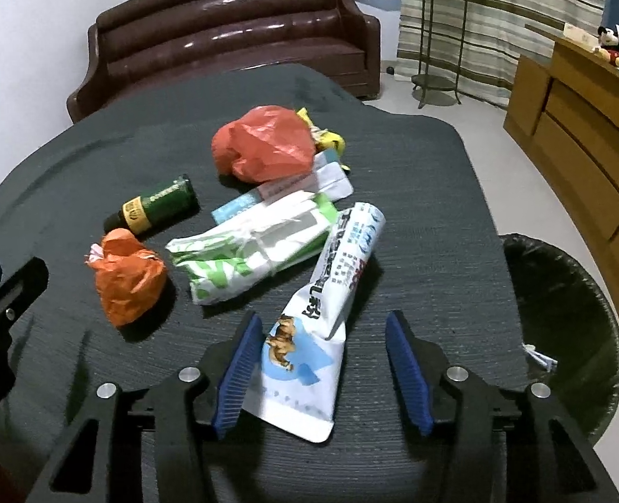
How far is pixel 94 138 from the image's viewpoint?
1.057 feet

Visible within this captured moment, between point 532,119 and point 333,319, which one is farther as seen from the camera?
point 532,119

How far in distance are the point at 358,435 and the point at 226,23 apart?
2075 mm

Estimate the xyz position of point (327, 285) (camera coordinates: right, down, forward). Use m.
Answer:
(0.006, 0.012, 0.106)

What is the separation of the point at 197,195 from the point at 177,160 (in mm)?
62

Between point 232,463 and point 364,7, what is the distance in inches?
88.36

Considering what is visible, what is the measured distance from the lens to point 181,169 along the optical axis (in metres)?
0.213

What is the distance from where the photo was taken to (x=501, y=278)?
0.119 metres

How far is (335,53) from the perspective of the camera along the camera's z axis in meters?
1.278

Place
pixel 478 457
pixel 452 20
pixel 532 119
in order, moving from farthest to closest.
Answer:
pixel 452 20
pixel 532 119
pixel 478 457

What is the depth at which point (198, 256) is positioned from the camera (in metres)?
0.121

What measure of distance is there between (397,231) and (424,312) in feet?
0.163

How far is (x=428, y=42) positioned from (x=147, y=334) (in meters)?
1.802

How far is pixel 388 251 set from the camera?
141 millimetres

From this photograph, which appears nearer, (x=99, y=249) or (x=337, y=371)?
(x=337, y=371)

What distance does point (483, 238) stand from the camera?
5.38 inches

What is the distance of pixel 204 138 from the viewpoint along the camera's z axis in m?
0.241

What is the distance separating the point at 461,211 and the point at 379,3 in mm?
2107

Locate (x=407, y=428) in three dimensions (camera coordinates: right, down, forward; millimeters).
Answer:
(33, 63, 86)

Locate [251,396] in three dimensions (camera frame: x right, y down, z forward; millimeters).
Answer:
(-21, 52, 95)

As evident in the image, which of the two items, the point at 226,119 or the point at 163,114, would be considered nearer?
the point at 226,119

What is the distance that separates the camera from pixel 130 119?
0.344 meters

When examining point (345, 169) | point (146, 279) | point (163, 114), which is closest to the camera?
point (146, 279)
